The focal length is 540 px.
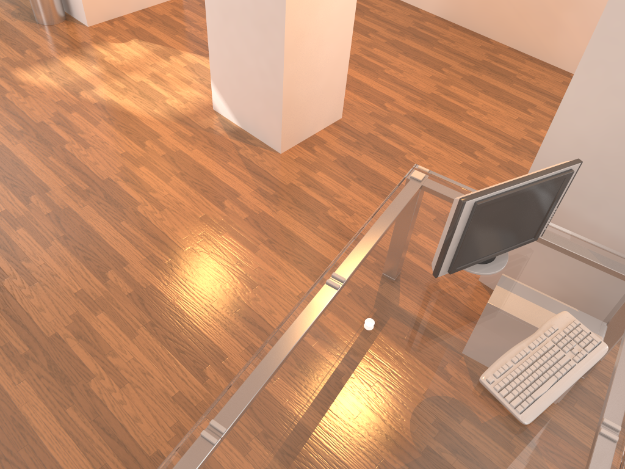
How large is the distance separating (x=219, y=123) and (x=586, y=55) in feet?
8.15

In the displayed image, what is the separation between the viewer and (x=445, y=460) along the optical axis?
5.04 feet

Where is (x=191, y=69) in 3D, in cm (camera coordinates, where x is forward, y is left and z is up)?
(429, 96, 130)

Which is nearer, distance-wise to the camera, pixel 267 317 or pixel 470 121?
pixel 267 317

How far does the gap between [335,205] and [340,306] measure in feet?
4.95

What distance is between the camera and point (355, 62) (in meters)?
4.55

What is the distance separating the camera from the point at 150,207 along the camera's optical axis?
3.20 meters

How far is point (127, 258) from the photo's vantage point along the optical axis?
293cm

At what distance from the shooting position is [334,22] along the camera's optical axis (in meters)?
3.31

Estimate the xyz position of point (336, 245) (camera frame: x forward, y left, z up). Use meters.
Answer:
(3.10, -0.14, -0.06)

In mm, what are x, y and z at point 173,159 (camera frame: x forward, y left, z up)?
(3526, 908, 491)

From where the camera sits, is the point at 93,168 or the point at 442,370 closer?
the point at 442,370

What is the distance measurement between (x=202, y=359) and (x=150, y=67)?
8.82 ft

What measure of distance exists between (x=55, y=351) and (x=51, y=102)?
2114 mm

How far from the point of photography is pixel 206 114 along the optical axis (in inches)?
153

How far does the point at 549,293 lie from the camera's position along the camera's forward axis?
1.99 meters

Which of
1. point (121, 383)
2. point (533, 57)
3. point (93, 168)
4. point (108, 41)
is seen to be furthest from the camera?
point (533, 57)

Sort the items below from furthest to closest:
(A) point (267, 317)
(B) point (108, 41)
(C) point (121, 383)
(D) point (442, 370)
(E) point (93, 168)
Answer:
(B) point (108, 41) > (E) point (93, 168) > (A) point (267, 317) > (C) point (121, 383) > (D) point (442, 370)

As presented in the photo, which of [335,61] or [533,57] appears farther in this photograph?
[533,57]

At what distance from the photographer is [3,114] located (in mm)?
3729

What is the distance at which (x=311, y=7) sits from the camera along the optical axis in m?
3.08

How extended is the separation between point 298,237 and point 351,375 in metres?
1.50

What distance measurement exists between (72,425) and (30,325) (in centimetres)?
60
